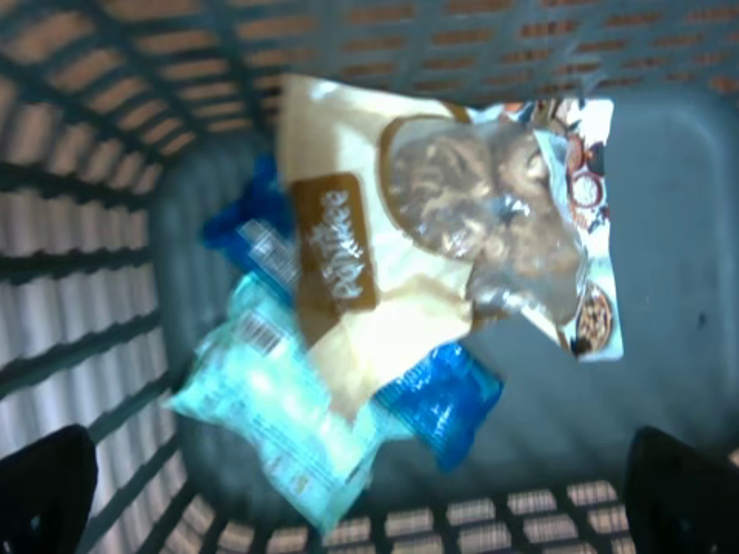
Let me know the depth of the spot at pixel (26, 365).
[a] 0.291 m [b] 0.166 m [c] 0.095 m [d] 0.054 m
b
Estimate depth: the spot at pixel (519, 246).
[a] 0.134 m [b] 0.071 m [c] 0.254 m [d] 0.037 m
c
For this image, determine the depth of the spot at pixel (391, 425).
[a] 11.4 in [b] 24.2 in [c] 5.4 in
a
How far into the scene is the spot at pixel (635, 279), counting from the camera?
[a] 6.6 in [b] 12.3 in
b
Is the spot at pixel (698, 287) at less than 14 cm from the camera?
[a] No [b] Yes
a
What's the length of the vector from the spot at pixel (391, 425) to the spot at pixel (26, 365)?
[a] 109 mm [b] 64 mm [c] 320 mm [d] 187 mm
d
